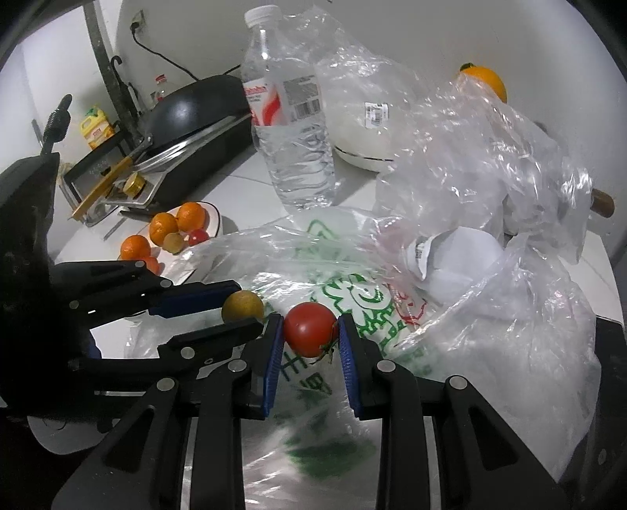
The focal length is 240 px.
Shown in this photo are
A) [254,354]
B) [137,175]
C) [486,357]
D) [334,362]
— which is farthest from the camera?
[137,175]

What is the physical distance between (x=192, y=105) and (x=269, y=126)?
1.036ft

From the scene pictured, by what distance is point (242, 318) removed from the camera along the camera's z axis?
137mm

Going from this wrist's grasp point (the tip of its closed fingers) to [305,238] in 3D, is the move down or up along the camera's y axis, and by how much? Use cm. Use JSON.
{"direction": "up", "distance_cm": 5.2}

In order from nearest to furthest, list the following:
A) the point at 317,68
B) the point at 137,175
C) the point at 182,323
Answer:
the point at 182,323, the point at 317,68, the point at 137,175

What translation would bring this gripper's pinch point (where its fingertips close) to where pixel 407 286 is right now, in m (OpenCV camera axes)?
(0.062, -0.017, 0.018)

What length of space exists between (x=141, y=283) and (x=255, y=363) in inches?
3.59

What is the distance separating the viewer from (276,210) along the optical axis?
28.8 centimetres

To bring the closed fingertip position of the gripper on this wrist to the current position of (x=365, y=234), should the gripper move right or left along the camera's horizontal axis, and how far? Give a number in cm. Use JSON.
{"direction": "right", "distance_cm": 3.6}

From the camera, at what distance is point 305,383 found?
0.480ft

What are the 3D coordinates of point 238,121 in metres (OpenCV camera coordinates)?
(-0.133, -0.252, 0.389)

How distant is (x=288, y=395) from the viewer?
14.3 cm

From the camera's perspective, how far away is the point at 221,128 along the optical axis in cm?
36.9

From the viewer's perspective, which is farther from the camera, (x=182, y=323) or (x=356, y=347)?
(x=182, y=323)

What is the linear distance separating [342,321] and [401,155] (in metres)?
0.118

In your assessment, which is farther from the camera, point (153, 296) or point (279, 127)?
point (279, 127)

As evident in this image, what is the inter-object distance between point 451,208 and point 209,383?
0.152 m

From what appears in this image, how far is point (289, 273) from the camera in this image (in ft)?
0.681

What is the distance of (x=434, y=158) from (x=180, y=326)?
0.231 m

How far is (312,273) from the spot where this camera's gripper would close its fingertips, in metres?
0.078

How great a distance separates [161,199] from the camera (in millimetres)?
311

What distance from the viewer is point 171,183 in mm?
318

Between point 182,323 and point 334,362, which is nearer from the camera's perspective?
point 334,362

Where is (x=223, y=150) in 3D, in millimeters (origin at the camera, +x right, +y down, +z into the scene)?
(-165, -201, 409)

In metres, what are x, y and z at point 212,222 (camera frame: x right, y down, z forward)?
(-0.113, -0.039, 0.265)

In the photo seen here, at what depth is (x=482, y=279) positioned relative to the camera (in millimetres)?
113

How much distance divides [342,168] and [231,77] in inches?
14.27
